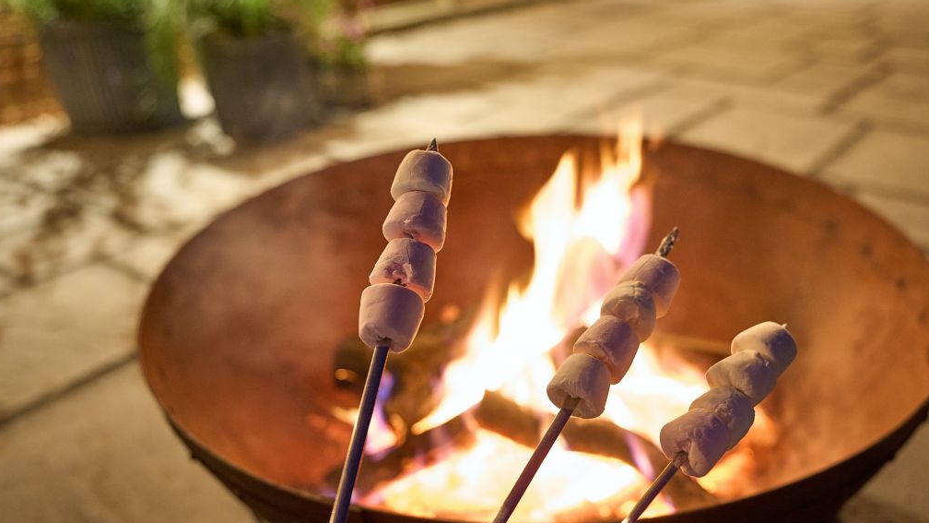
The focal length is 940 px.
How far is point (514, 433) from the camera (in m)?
0.955
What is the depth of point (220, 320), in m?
1.022
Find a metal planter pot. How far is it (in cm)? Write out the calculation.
Pixel: (108, 77)
Edge pixels: (41, 29), (174, 123)
Apparent span = √((174 − 41)² + (123 − 29)²) = 163 px
Real span ≈ 42.7 cm
Depth = focal length × real span / apparent span = 940 × 42.7 / 163 = 246.2 cm
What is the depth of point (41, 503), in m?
1.164
